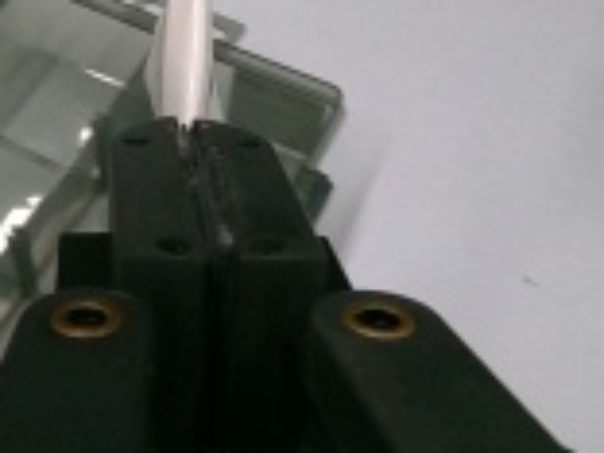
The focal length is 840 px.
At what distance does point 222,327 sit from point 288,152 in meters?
0.225

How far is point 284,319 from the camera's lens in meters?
0.085

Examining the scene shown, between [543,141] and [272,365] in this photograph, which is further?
[543,141]

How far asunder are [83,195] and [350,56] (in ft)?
0.420

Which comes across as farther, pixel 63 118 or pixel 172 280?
pixel 63 118

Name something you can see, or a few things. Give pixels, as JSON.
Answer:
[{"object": "small white paper packet", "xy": [187, 52]}]

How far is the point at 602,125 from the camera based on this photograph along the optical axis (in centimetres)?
34.6

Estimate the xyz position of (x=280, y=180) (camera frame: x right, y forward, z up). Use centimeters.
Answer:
(-0.3, 10.3, 0.6)

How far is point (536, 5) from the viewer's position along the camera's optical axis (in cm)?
37.8

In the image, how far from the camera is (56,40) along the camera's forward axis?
312 mm

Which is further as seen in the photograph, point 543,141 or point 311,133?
point 543,141

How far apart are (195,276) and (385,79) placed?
0.268m

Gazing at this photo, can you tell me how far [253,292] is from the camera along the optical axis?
0.084 meters

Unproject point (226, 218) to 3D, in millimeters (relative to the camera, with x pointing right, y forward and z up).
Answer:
(-9, 93, 1)

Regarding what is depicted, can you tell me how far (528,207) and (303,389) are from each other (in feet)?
0.817

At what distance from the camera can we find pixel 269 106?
296mm

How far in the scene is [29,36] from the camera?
1.033 ft

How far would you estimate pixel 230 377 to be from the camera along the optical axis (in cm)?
8.5
